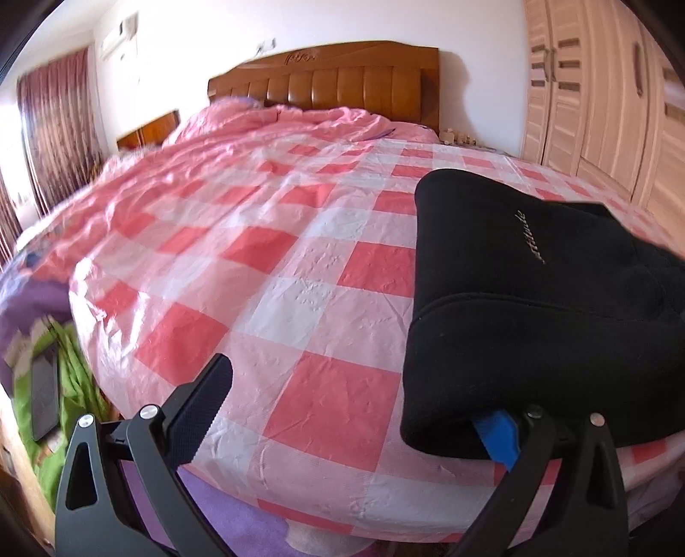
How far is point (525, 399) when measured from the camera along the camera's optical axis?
6.4cm

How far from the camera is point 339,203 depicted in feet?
0.92

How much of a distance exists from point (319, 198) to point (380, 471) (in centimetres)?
27.2

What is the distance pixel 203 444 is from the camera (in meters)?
0.10

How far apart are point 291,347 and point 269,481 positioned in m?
0.08

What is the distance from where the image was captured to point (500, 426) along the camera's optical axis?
0.06 metres

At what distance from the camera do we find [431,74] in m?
1.15

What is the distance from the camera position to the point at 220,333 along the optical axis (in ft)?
0.51

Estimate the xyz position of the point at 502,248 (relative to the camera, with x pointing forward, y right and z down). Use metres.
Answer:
(0.126, 0.089, -0.019)

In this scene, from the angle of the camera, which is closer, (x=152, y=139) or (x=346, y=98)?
(x=346, y=98)

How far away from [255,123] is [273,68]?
771 millimetres

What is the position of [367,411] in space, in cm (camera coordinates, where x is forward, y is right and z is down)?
(11.8, 1.2, 6.3)

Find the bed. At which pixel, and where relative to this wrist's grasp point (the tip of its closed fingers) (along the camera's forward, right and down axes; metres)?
(299, 265), offset (0.073, -0.033, -0.048)

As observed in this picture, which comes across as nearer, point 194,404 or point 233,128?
point 194,404

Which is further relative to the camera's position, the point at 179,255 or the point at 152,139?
the point at 152,139

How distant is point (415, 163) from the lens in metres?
0.38

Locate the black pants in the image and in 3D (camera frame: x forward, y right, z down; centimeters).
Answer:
[535,300], at (9.7, 8.9, 0.8)

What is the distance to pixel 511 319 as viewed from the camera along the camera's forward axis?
3.50 inches

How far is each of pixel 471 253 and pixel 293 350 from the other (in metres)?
0.11
